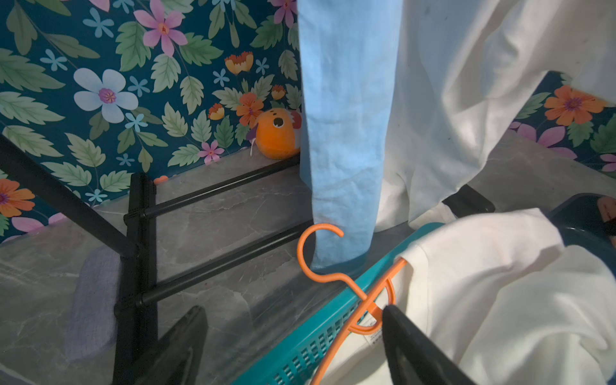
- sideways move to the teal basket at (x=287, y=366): 0.8cm left.
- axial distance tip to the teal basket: 3.8cm.
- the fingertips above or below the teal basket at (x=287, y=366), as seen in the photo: Above.
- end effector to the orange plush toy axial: 38.3cm.
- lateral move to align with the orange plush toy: 4.6cm left.
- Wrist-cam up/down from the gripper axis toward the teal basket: Down.
